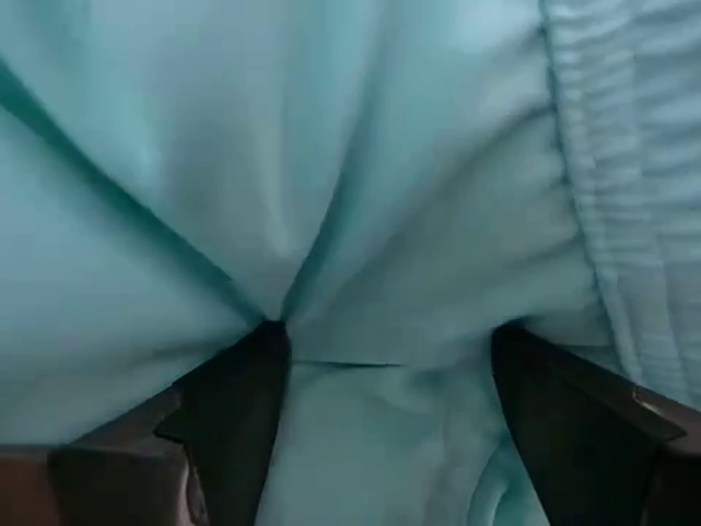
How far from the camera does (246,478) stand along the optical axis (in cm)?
7.9

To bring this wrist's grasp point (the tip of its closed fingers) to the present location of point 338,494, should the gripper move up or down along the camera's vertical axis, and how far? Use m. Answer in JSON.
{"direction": "down", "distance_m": 0.033}

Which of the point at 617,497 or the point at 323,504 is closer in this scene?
the point at 617,497

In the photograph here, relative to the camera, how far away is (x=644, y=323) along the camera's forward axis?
0.093 m

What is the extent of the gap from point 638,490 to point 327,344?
6.1 cm

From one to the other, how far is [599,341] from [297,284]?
0.210 ft

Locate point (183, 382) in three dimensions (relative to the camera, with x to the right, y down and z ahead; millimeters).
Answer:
(-27, 19, 76)

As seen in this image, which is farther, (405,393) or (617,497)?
(405,393)

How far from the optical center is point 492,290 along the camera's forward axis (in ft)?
0.330

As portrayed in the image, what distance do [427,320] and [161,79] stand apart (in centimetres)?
7.0

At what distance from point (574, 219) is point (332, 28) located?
5.8cm

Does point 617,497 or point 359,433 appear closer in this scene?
point 617,497

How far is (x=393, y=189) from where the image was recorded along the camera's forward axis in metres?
0.089

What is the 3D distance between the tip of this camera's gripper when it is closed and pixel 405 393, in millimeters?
11

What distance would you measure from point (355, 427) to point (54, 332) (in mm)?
65

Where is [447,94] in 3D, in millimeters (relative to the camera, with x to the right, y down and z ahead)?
(17, -29, 82)

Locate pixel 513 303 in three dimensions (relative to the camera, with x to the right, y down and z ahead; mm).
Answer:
(34, 9, 101)

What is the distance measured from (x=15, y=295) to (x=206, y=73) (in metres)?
0.053

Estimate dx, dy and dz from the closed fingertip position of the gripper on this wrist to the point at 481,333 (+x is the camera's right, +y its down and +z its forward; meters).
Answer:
(0.020, -0.004, -0.005)

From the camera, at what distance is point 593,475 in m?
0.070

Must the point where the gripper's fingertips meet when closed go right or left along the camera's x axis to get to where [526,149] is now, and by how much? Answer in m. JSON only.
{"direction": "right", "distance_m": 0.024}

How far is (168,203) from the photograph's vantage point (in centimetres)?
8.6

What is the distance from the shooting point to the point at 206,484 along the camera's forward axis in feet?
0.208

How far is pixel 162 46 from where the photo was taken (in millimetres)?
77

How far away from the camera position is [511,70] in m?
0.082
